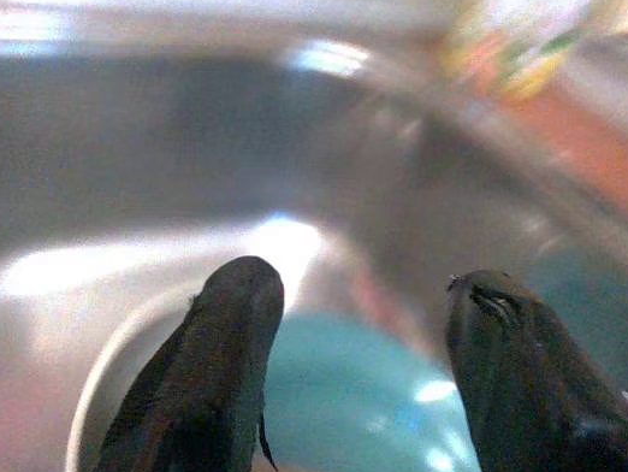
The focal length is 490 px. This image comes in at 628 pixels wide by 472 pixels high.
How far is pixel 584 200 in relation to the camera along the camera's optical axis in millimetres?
255

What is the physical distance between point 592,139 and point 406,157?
131 mm

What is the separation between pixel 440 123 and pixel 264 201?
0.13 metres

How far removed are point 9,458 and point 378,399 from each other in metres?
0.18

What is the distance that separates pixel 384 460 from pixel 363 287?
14.0 cm

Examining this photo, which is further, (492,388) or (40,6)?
(40,6)

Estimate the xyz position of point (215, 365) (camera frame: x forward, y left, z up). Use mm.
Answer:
(66, 13, -18)

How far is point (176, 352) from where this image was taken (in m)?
0.07

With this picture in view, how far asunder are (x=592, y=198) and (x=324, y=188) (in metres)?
0.17

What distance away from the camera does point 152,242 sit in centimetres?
32.2

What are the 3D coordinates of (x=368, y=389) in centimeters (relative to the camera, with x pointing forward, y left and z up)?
(26.5, -3.0, -8.5)

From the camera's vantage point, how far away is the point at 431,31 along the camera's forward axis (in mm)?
370

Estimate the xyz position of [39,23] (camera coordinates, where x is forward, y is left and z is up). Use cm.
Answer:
(25.2, 14.1, 10.9)

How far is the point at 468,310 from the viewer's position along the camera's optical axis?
8.9cm

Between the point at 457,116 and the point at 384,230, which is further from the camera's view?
the point at 384,230

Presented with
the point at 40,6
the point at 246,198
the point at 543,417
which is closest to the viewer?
the point at 543,417

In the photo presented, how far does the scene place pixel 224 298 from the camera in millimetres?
84

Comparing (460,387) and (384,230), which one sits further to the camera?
(384,230)

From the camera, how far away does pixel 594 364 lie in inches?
2.64

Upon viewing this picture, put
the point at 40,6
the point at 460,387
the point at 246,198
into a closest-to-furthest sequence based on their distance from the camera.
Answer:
the point at 460,387, the point at 40,6, the point at 246,198

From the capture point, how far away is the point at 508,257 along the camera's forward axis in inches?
11.13

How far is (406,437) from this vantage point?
0.26m

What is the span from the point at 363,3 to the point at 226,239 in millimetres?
199
